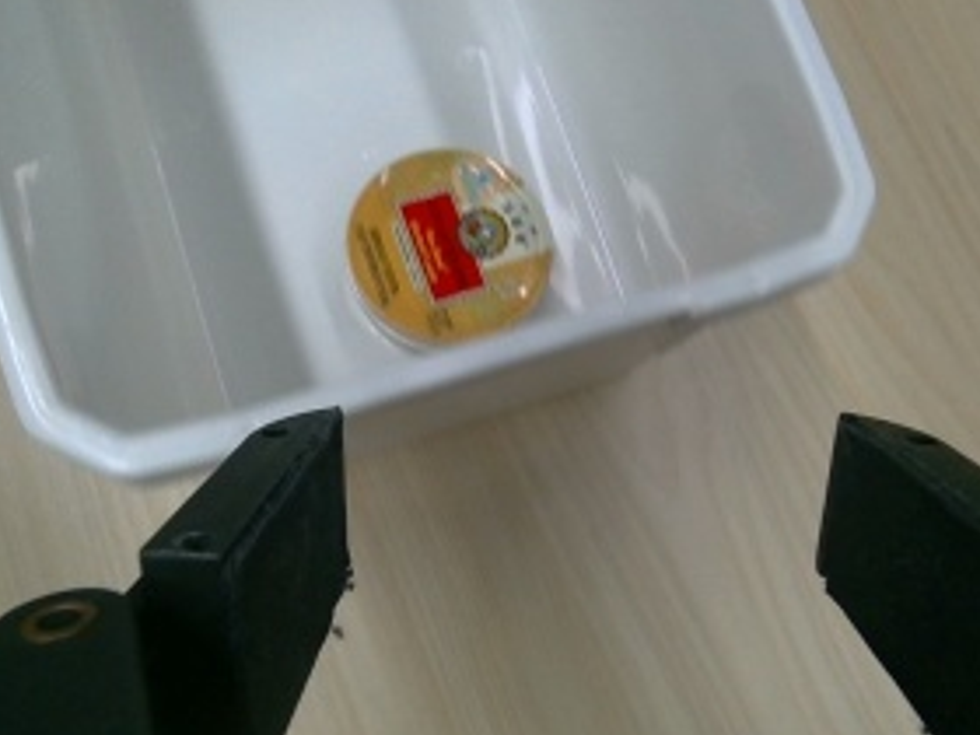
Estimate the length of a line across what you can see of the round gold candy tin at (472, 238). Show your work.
Real span ~ 6.7 cm
Edge pixels: (351, 269), (544, 221)
Span in pixels = sqrt((544 - 351)**2 + (269 - 221)**2) = 199 px
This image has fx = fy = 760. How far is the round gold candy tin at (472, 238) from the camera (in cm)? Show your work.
Distance = focal length * real span / span in pixels = 760 * 6.7 / 199 = 25.6 cm
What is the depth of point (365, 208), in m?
0.252
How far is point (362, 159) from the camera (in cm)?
29.2
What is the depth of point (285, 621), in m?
0.080
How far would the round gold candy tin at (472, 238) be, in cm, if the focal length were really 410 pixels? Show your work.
Distance = focal length * real span / span in pixels = 410 * 6.7 / 199 = 13.8 cm
